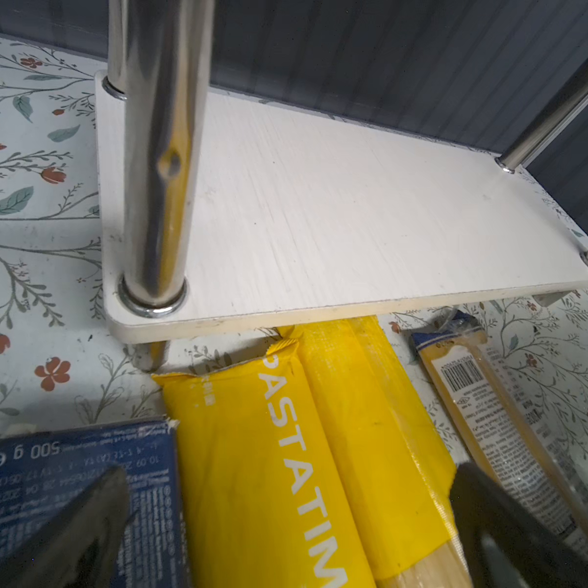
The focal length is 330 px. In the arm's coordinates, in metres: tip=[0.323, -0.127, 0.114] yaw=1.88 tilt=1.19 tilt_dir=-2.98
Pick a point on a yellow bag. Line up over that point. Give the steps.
Yellow bag: at (237, 483)
Spot straight below the gripper: (232, 518)
Offset right in the picture ≈ 0.000 m
Offset up in the picture ≈ 0.013 m
Picture right, in the arm's axes = (cos(yaw), sin(yaw)) = (cos(1.88), sin(1.88)) = (-0.304, 0.953)
Picture up, in the arm's axes = (-sin(yaw), cos(yaw)) = (-0.953, -0.304)
Move = offset right × picture right + offset up × picture up = 0.000 × (-0.304, 0.953) + 0.013 × (-0.953, -0.304) = (-0.012, -0.004) m
Target = tip + move = (0.323, -0.127) + (-0.012, -0.004) = (0.311, -0.131) m
Length of the move = √((-0.012)² + (-0.004)²) = 0.013 m
Lined up before the move (within 0.02 m)? 0.013 < 0.02, so yes
